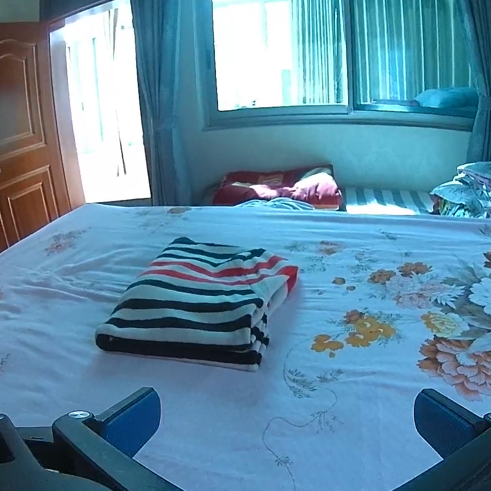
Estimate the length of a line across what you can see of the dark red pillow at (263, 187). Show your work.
True span ~ 57.7 cm
Opposite edges: (219, 187), (337, 187)
Span in the image = 337 - 219 = 118 px
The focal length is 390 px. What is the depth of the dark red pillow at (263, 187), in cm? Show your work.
Depth = focal length * true span / span in the image = 390 * 57.7 / 118 = 190.7 cm
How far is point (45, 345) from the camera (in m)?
0.475
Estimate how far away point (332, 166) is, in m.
2.103
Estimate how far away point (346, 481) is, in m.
0.304
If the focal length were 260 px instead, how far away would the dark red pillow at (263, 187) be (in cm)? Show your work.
Depth = focal length * true span / span in the image = 260 * 57.7 / 118 = 127.1 cm
